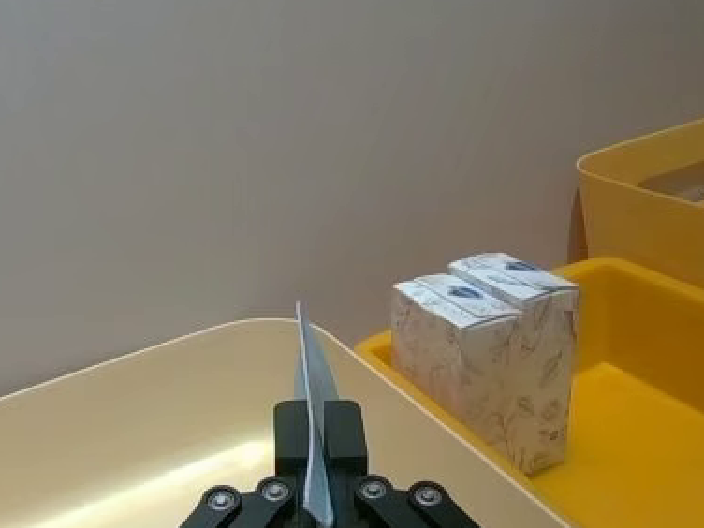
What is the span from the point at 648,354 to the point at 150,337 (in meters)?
0.285

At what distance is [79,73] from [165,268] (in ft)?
0.361

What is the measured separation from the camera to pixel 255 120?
39.3cm

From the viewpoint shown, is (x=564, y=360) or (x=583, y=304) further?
(x=583, y=304)

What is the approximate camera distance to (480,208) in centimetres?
47.4

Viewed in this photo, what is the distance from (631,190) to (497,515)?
0.224 meters

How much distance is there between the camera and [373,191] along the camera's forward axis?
1.436ft

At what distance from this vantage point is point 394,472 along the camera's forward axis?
0.355 meters

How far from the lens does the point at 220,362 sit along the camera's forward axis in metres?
0.417

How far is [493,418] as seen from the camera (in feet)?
1.147

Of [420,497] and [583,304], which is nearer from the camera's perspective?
[420,497]

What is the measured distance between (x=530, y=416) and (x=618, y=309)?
120mm

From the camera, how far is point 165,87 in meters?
0.367

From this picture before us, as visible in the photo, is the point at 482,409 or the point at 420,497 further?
the point at 482,409

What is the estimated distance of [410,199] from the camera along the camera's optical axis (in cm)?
45.0

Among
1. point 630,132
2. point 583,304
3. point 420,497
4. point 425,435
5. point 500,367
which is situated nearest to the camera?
point 420,497

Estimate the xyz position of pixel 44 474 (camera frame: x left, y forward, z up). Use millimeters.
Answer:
(167, 384, -114)

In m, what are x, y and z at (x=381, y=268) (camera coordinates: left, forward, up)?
(-0.017, 0.455, -0.003)

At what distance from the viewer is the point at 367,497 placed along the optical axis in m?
0.150

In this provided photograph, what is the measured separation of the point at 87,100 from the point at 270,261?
134 millimetres

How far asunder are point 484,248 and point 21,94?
29.0cm

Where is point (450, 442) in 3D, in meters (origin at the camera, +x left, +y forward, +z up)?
(-0.040, 0.306, -0.074)

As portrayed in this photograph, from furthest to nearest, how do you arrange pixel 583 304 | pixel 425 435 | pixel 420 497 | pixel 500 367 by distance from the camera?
pixel 583 304 → pixel 500 367 → pixel 425 435 → pixel 420 497
